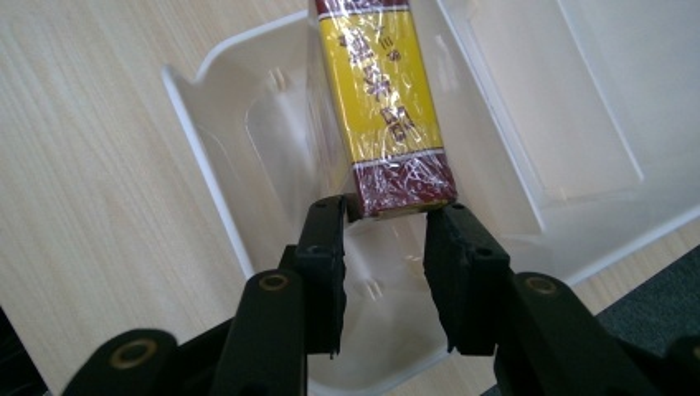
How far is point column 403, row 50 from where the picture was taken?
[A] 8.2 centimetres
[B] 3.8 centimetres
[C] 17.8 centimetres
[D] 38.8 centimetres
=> A
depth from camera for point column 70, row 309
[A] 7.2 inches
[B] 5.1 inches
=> A
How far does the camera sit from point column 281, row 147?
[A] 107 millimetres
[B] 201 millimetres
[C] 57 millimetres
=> B
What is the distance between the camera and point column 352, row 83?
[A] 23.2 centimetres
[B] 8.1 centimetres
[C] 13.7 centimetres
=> B
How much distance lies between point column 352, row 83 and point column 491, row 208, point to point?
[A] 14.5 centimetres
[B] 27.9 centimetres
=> A
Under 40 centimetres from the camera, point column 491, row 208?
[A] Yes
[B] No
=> A
